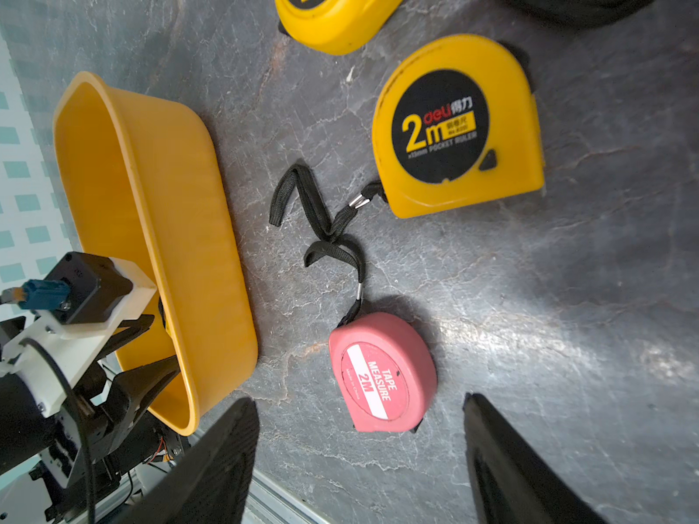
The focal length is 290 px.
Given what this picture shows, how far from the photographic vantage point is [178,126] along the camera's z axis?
205mm

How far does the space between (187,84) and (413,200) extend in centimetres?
22.1

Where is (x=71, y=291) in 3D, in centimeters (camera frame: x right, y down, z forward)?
(-16.2, 1.6, 17.6)

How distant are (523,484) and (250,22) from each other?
0.237 meters

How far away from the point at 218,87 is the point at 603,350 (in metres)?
0.263

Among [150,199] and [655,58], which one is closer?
[655,58]

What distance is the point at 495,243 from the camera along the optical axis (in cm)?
12.5

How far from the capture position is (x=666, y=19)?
8.1 centimetres

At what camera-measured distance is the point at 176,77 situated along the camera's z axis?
0.782 feet

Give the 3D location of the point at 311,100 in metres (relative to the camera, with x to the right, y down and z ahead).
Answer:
(-0.021, -0.086, 0.165)

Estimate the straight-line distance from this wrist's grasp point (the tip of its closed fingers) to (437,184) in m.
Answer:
0.081

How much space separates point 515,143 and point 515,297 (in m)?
0.064

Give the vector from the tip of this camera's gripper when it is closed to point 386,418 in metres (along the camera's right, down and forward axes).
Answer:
(0.017, 0.031, 0.066)

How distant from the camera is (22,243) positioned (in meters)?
0.593

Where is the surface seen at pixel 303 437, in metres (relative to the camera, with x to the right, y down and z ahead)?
(-0.039, 0.138, 0.254)

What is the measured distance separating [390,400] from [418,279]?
62mm

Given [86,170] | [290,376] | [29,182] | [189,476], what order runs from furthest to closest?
[29,182] > [86,170] > [290,376] > [189,476]

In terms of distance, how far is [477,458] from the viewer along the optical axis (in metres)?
0.094

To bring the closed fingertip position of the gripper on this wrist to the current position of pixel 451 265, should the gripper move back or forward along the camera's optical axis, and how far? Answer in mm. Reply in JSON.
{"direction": "forward", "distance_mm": 43}

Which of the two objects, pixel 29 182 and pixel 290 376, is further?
pixel 29 182

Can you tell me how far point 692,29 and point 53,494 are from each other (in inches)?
24.59

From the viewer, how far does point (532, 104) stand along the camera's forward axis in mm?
89

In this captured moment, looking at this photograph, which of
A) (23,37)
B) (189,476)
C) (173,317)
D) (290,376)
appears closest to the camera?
(189,476)

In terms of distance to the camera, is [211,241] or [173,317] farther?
[211,241]

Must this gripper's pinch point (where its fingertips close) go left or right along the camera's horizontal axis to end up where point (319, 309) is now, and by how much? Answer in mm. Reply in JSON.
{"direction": "left", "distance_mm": 24}

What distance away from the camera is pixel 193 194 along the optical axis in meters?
0.208

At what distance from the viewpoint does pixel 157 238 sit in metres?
0.184
